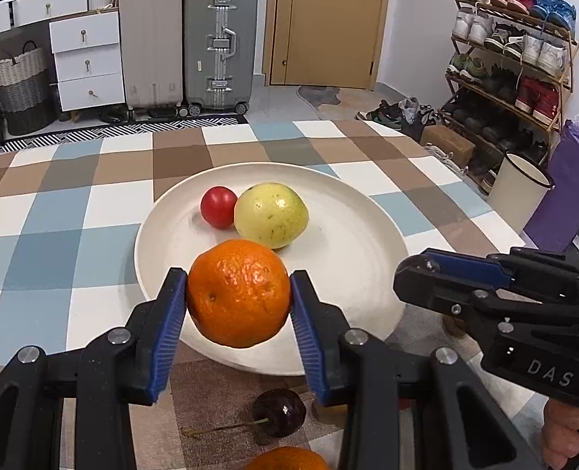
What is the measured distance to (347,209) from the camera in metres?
0.310

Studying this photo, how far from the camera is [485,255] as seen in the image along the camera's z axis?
31.4 centimetres

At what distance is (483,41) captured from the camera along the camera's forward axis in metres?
1.160

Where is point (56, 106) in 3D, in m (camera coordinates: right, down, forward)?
(-1.411, -0.767, 1.389)

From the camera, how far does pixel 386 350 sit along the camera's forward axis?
0.076 m

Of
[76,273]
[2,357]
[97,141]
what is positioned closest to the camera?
[2,357]

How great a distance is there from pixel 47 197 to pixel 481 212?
0.558 meters

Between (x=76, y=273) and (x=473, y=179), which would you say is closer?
(x=76, y=273)

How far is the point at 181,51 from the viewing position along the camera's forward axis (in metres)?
1.321

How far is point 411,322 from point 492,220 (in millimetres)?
242

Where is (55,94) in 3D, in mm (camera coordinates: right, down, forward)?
(-1410, -842, 1354)

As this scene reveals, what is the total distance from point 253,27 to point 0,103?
1609 millimetres

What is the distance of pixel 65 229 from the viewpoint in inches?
9.70

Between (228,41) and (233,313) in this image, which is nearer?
(233,313)

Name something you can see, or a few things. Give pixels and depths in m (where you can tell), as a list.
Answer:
- white plate (352,279): 0.259 m
- shoe rack (509,52)
- small red fruit (218,206): 0.263 m
- yellow-green fruit (271,215): 0.238 m
- stem (235,427): 0.162 m

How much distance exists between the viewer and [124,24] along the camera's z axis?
110.6cm

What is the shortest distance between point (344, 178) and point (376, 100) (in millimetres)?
2301

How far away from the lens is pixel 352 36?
6.853 ft
